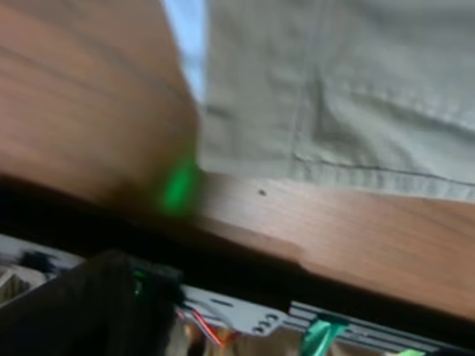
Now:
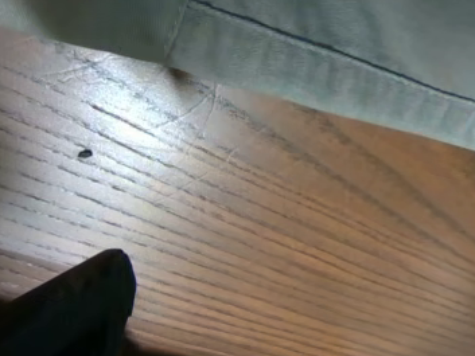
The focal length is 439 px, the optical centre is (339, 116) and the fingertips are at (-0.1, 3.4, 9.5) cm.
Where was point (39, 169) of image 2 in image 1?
[239, 196]
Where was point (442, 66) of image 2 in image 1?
[460, 171]
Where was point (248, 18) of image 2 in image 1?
[324, 162]
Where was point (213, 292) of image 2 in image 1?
[342, 253]
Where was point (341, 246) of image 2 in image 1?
[421, 242]
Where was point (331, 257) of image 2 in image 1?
[417, 247]
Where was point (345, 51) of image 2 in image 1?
[388, 168]
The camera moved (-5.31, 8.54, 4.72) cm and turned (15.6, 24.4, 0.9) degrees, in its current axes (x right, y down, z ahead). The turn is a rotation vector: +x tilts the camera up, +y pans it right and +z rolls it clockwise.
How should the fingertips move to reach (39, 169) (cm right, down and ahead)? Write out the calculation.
Match in image 1: (239, 196)
Lens distortion: small
Corrected for the turn = (239, 196) rotated by (-15.6, -24.4, -0.9) degrees = (-20, 373)
Parallax in y = 373 − 169 = 204 px
Pixels from centre = 373 − 116 = 257 px
Depth = (focal length × move down − pixels from centre × move ahead) / parallax = (439 × 8.54 − 257 × 4.72) / 204 = (3749.06 − 1213.04) / 204 = 2536.02 / 204 = 12.4 cm
Right of the camera ≈ -8.6 cm
Down from the camera ≈ 1.6 cm
Offset = (right, down, depth) − fingertips = (-8.6, 1.6, 12.4) − (-0.1, 3.4, 9.5) = (-8.5, -1.8, 2.9) cm
Between the fingers? no
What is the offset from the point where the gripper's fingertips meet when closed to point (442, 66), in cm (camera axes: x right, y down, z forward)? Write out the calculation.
Match in image 1: (460, 171)
Lens distortion: small
Corrected for the turn = (460, 171) rotated by (-15.6, -24.4, -0.9) degrees = (272, 298)
Parallax in y = 298 − 66 = 232 px
Pixels from centre = 298 − 116 = 182 px
Depth = (focal length × move down − pixels from centre × move ahead) / parallax = (439 × 8.54 − 182 × 4.72) / 232 = (3749.06 − 859.04) / 232 = 2890.02 / 232 = 12.5 cm
Right of the camera = (x − centre x) × depth / focal length = (442 − 339) × 12.5 / 439 = 2.9 cm
Down from the camera = (y − centre y) × depth / focal length = (66 − 116) × 12.5 / 439 = -1.4 cm
Offset = (right, down, depth) − fingertips = (2.9, -1.4, 12.5) − (-0.1, 3.4, 9.5) = (3.0, -4.8, 3.0) cm
Between the fingers? no
